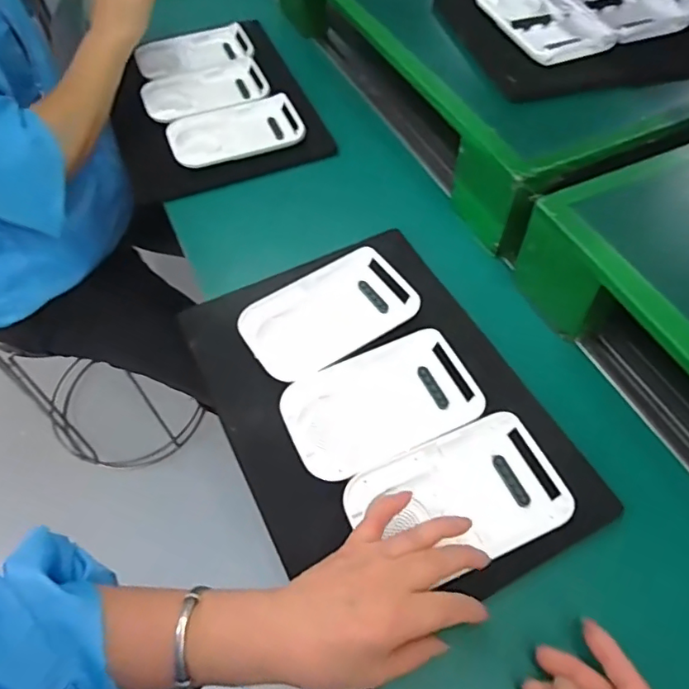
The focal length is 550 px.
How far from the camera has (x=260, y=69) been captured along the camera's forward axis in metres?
0.740

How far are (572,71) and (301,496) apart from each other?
495mm

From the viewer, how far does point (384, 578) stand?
0.339m

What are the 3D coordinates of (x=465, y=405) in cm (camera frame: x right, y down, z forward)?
(10.2, 5.1, 46.1)

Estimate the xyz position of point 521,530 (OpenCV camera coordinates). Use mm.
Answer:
(131, 138, 408)

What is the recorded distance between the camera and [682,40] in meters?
0.586

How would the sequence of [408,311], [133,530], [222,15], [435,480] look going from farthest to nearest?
[133,530] > [222,15] > [408,311] > [435,480]

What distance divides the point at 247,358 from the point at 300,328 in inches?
2.18

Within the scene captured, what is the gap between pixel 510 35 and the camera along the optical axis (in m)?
0.587

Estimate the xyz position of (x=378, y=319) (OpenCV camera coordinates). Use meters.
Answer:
(0.032, -0.024, 0.515)

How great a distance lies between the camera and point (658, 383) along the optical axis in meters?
0.496

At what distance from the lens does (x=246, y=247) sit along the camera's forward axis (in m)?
0.600

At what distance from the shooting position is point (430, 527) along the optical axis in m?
0.372

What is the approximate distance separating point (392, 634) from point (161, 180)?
0.600m

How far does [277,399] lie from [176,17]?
70.2 cm

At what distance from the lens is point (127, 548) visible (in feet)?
3.938

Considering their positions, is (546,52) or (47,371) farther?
(47,371)

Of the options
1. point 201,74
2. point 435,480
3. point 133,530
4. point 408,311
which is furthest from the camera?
point 133,530

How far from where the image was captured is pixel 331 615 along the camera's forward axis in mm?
326

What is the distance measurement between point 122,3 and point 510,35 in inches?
17.38

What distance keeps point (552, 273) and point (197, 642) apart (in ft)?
1.315

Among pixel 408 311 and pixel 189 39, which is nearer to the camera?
pixel 408 311

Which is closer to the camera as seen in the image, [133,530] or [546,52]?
[546,52]
